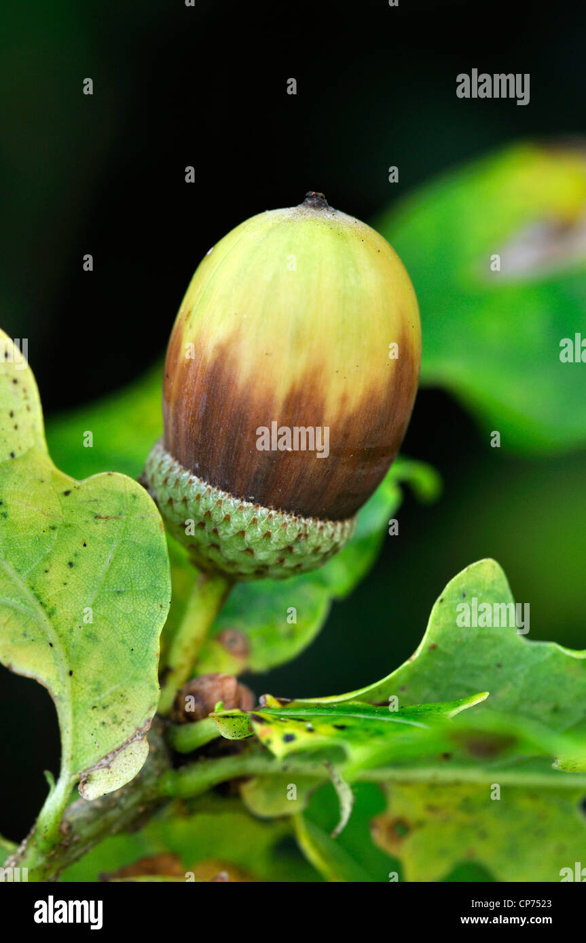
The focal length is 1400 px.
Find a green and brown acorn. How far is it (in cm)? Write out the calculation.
Pixel: (283, 391)
Opposite edges: (235, 577), (334, 209)
Span in the image = √((334 − 235)² + (577 − 209)²) = 381 px
Physical span ≈ 2.8 cm
Distance = focal length × physical span ÷ span in the image = 1400 × 2.8 ÷ 381 = 10.3 cm
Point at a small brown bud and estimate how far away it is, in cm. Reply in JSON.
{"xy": [210, 697], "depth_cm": 11.2}
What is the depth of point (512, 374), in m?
0.17
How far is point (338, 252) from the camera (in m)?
0.10
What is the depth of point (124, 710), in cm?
10.3
